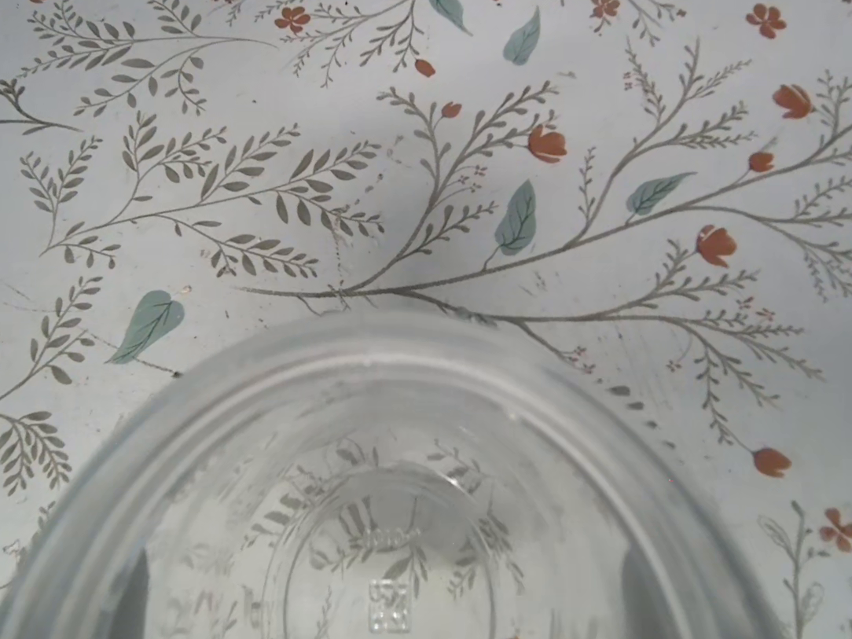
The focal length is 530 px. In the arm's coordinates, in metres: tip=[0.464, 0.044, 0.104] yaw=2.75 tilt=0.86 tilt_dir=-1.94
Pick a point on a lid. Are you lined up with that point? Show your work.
Lid: at (376, 547)
Spot straight below the gripper: (400, 543)
Gap right in the image ≈ -0.009 m
Gap up in the image ≈ -0.002 m
Image right, in the arm's axes = (cos(yaw), sin(yaw)) = (cos(2.75), sin(2.75)) = (-0.924, 0.382)
Image up, in the arm's axes = (-sin(yaw), cos(yaw)) = (-0.382, -0.924)
Move = gap right × image right + gap up × image up = -0.009 × (-0.924, 0.382) + (-0.002) × (-0.382, -0.924) = (0.009, -0.002) m
Target = tip + move = (0.464, 0.044) + (0.009, -0.002) = (0.473, 0.042) m
Distance to move = √(0.009² + (-0.002)²) = 0.009 m
Lined up (within 0.02 m)? 0.009 < 0.02, so yes
